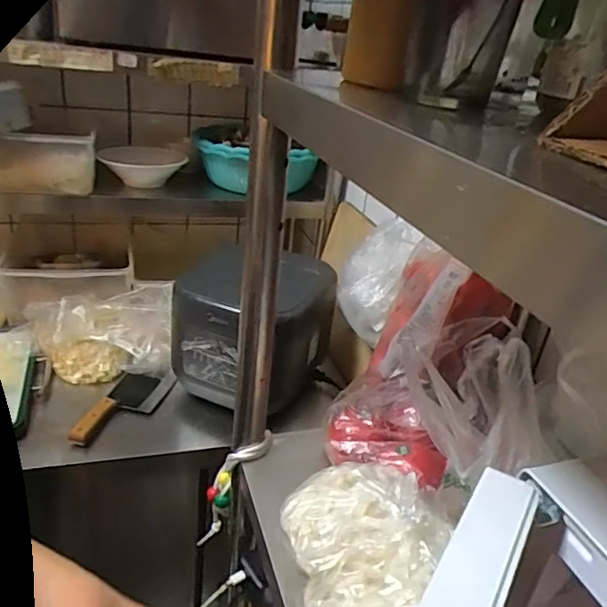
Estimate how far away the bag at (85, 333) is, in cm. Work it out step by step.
Edges: (25, 317), (172, 301)
Real size ≈ 29.7 cm
Size in the image = √((172 − 25)² + (317 − 301)²) = 148 px
Focal length ≈ 560 px
Distance = focal length × real size / size in the image = 560 × 29.7 / 148 = 112.4 cm
